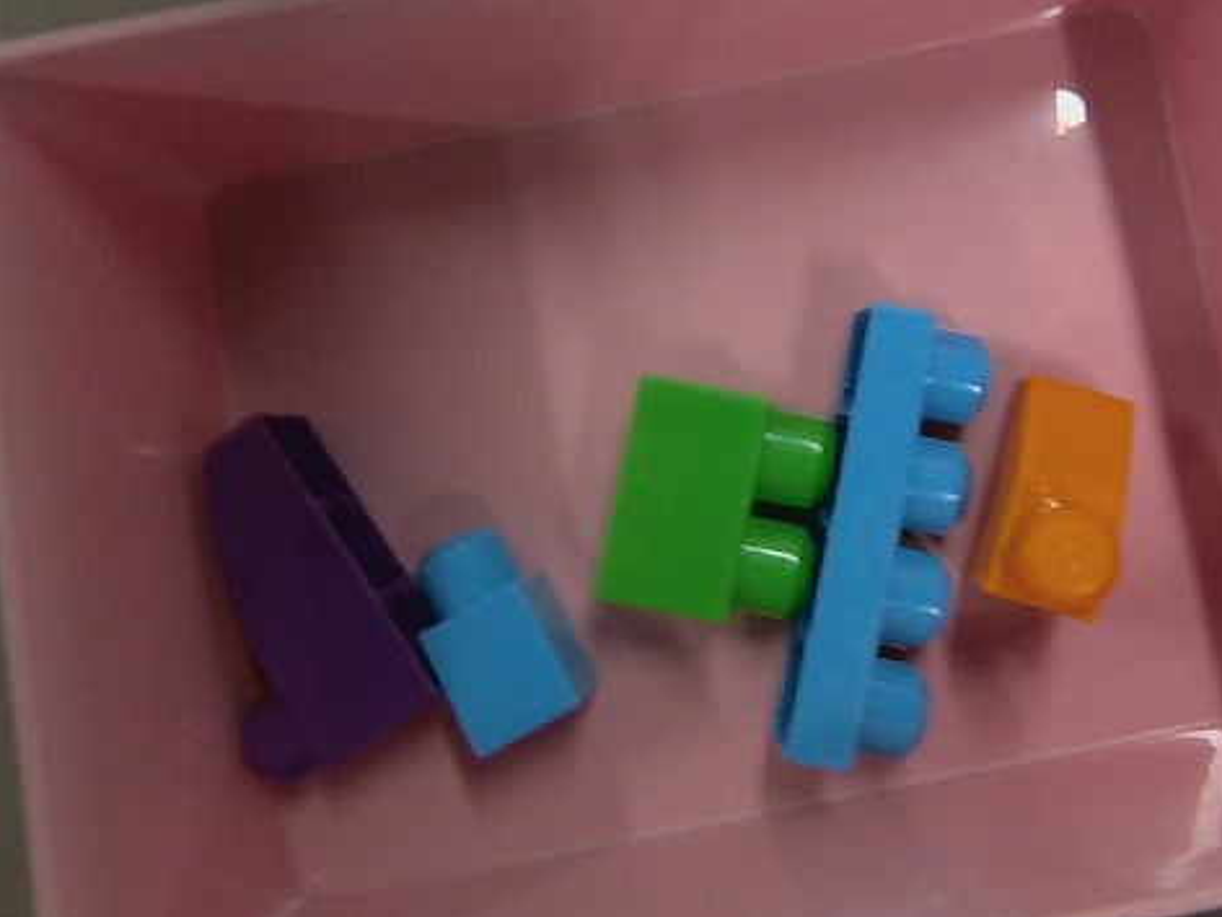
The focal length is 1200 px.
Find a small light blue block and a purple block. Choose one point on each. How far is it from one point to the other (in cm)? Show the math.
Small light blue block: pixel (508, 659), depth ≈ 32.6 cm
Purple block: pixel (330, 610), depth ≈ 32.8 cm
Offset in the image plane ≈ 5.1 cm
Depth offset = 32.8 − 32.6 = 0.2 cm
Distance = √(offset in the image plane² + depth offset²) = √(5.1² + 0.2²) = 5.1 cm
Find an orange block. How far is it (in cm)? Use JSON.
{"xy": [1049, 537], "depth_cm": 30.8}
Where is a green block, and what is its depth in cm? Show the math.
Location: (710, 452)
Edge pixels: (697, 617), (742, 396)
Size in pixels = √((742 − 697)² + (617 − 396)²) = 226 px
Physical size ≈ 6.1 cm
Depth = focal length × physical size ÷ size in pixels = 1200 × 6.1 ÷ 226 = 32.4 cm
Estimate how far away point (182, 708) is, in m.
0.317
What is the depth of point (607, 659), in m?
0.359
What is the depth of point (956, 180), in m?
0.371
